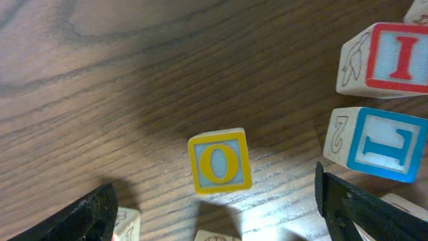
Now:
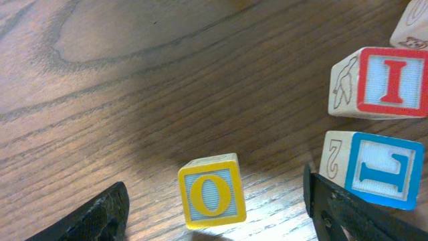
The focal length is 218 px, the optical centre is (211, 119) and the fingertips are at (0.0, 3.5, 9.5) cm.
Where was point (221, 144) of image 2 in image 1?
[229, 119]
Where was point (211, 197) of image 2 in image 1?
[219, 166]
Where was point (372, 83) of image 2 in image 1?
[382, 59]
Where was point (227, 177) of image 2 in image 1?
[235, 147]
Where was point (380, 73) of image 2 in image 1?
[391, 49]
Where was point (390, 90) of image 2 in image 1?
[400, 67]
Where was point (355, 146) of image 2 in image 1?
[361, 120]
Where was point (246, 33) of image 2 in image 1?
[258, 9]
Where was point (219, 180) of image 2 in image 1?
[228, 149]
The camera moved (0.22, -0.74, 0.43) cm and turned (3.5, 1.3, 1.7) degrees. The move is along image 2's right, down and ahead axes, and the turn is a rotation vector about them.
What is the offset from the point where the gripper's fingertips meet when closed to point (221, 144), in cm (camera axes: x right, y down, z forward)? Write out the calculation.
In image 1: (229, 119)
Lens distortion: small
Corrected for the turn = (229, 119) rotated by (-3.5, -1.3, -1.7) degrees = (224, 132)
Disparity in y = 132 - 144 = -12 px
Pixels from centre = 132 - 119 = 13 px
Depth = (focal length * move down - pixels from centre * move ahead) / disparity = (218 * (-0.74) - 13 * 0.43) / (-12) = (-161.32 - 5.59) / (-12) = -166.91 / (-12) = 13.9 cm
Right of the camera = (x - centre x) * depth / focal length = (221 - 211) * 13.9 / 218 = 0.6 cm
Down from the camera = (y - centre y) * depth / focal length = (144 - 119) * 13.9 / 218 = 1.6 cm
From the fingertips = (right, down, depth) - fingertips = (0.6, 1.6, 13.9) - (0.0, 3.5, 9.5) = (0.6, -1.9, 4.4) cm
Between the fingers? no
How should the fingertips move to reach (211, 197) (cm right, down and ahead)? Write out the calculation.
In image 1: (219, 166)
Lens distortion: small
Corrected for the turn = (219, 166) rotated by (-3.5, -1.3, -1.7) degrees = (216, 180)
Disparity in y = 180 - 197 = -17 px
Pixels from centre = 180 - 119 = 61 px
Depth = (focal length * move down - pixels from centre * move ahead) / disparity = (218 * (-0.74) - 61 * 0.43) / (-17) = (-161.32 - 26.23) / (-17) = -187.55 / (-17) = 11.0 cm
Right of the camera = (x - centre x) * depth / focal length = (211 - 211) * 11.0 / 218 = 0.0 cm
Down from the camera = (y - centre y) * depth / focal length = (197 - 119) * 11.0 / 218 = 3.9 cm
From the fingertips = (right, down, depth) - fingertips = (0.0, 3.9, 11.0) - (0.0, 3.5, 9.5) = (0.0, 0.4, 1.5) cm
Between the fingers? maybe
